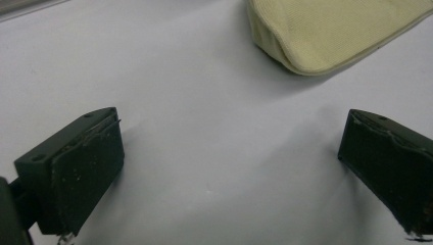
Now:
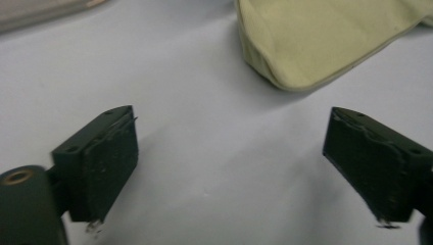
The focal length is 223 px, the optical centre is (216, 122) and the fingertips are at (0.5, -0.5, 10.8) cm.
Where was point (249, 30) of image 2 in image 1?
[259, 5]
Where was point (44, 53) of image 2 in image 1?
[36, 37]
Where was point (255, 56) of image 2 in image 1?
[266, 37]
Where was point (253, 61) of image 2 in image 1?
[263, 43]
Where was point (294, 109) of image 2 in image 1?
[309, 96]
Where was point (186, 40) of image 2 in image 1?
[189, 20]
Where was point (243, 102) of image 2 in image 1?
[251, 89]
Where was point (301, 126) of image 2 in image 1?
[317, 115]
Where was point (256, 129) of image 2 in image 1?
[266, 119]
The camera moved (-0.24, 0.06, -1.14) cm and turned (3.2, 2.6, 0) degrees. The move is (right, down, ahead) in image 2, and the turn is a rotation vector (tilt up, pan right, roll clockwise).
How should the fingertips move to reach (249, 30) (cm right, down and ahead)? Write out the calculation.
Match in image 1: (259, 5)
Lens distortion: small
Without the rotation = (259, 5) rotated by (-3.2, -2.6, 0) degrees = (248, 21)
Disparity in y = 21 − 30 = -9 px, too small to triangulate
Depth by eye ≈ 13.4 cm
Right of the camera = (x − centre x) × depth / focal length = (249 − 216) × 13.4 / 223 = 2.0 cm
Down from the camera = (y − centre y) × depth / focal length = (30 − 122) × 13.4 / 223 = -5.5 cm
From the fingertips = (right, down, depth) − fingertips = (2.0, -5.5, 13.4) − (0.5, -0.5, 10.8) = (1.5, -5.0, 2.6) cm
Between the fingers? no
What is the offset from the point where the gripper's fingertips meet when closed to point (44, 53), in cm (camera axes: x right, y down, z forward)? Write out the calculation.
Match in image 1: (36, 37)
Lens distortion: small
Without the rotation = (36, 37) rotated by (-3.2, -2.6, 0) degrees = (23, 48)
Disparity in x = 23 − 44 = -21 px
Pixels from centre = 23 − 216 = -193 px
Depth = (focal length × move right − pixels from centre × move ahead) / disparity = (223 × (-0.24) − (-193) × (-1.14)) / (-21) = (-53.52 − 220.02) / (-21) = -273.54 / (-21) = 13.0 cm
Right of the camera ≈ -10.2 cm
Down from the camera ≈ -4.1 cm
From the fingertips = (right, down, depth) − fingertips = (-10.2, -4.1, 13.0) − (0.5, -0.5, 10.8) = (-10.7, -3.6, 2.2) cm
Between the fingers? no
